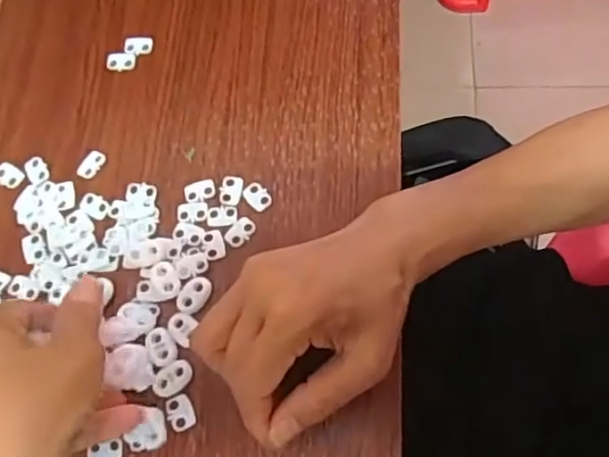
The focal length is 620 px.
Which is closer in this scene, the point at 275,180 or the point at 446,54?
the point at 275,180

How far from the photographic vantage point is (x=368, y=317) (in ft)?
1.019

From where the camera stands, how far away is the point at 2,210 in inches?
16.59

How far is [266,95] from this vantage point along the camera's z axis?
0.420 m

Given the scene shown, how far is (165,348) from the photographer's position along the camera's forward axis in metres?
0.373

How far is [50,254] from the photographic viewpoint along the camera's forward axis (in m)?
0.404

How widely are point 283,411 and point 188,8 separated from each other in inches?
11.61

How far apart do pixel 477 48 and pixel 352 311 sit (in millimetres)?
830

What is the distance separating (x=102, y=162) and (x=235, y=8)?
0.141 m

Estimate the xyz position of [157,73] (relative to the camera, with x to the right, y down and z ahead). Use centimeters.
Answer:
(-9.9, -10.6, 43.8)

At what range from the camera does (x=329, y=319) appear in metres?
0.295

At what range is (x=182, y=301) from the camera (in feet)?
1.243

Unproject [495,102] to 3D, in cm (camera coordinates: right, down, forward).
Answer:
(30.7, -20.3, 95.8)

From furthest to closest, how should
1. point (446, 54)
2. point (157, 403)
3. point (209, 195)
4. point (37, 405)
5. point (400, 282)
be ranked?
1. point (446, 54)
2. point (209, 195)
3. point (157, 403)
4. point (400, 282)
5. point (37, 405)

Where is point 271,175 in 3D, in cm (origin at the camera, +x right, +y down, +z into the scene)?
(-2.0, -3.4, 40.1)

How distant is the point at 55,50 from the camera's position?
453 millimetres

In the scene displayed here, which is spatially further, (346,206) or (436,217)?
(346,206)

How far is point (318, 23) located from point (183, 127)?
118 millimetres

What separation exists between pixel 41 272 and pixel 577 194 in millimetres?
327

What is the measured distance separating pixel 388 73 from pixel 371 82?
13 millimetres

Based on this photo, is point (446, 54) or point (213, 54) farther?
point (446, 54)

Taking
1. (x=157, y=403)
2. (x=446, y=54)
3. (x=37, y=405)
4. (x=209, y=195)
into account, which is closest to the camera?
(x=37, y=405)

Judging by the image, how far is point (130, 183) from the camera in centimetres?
41.0
